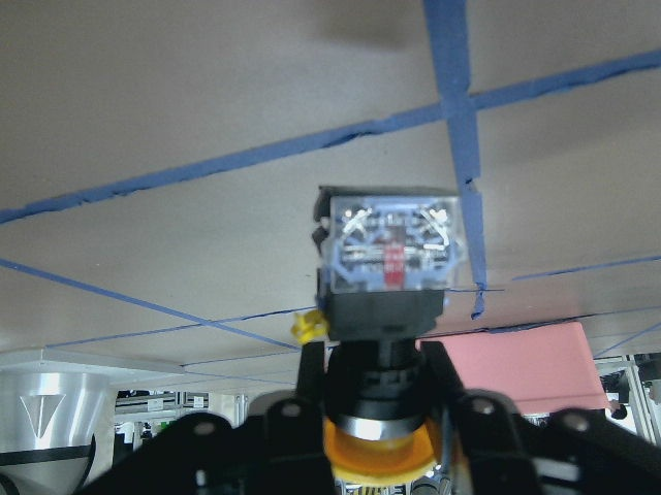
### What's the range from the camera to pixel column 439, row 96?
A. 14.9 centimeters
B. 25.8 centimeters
A

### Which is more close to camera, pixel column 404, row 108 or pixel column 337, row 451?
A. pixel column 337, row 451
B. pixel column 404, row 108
A

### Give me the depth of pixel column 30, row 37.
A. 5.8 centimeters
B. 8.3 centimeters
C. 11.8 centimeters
C

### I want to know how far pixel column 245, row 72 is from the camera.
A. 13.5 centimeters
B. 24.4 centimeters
A

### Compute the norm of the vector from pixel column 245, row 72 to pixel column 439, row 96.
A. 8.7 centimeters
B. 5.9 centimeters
B

